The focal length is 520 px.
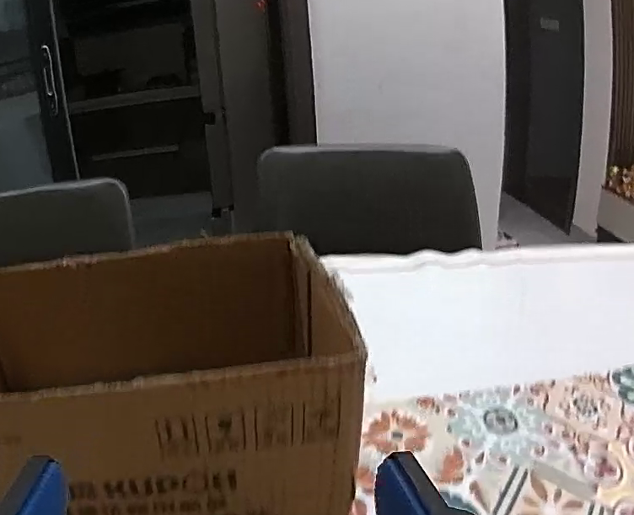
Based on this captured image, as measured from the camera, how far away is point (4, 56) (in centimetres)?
128.6

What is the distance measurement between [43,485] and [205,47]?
1626mm

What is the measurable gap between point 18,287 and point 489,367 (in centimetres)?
39.9

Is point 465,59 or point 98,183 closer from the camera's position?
point 98,183

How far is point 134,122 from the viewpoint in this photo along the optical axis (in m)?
3.13

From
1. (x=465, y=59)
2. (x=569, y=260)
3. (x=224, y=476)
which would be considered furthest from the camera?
(x=465, y=59)

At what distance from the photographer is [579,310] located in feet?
1.83

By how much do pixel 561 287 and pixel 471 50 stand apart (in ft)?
3.41

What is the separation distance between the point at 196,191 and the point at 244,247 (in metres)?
3.14

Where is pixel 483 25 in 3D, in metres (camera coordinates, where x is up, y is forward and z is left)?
(0.690, 1.387, -0.515)

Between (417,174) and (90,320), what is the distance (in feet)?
2.09

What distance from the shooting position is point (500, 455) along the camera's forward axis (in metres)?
0.35

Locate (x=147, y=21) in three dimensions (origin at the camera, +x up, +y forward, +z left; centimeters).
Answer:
(158.2, 303.8, 102.6)

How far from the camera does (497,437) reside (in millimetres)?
373

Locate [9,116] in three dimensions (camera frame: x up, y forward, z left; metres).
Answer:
(0.466, 1.358, 0.914)

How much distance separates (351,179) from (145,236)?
6.825 ft

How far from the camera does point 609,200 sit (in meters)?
2.41

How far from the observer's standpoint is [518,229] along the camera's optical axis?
293.6cm

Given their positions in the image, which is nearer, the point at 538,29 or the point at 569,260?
the point at 569,260

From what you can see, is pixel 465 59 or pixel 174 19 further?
pixel 174 19

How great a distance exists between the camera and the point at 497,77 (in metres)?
1.46

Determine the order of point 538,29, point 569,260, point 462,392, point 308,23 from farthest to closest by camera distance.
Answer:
point 538,29 > point 308,23 > point 569,260 > point 462,392

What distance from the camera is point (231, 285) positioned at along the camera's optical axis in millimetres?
342
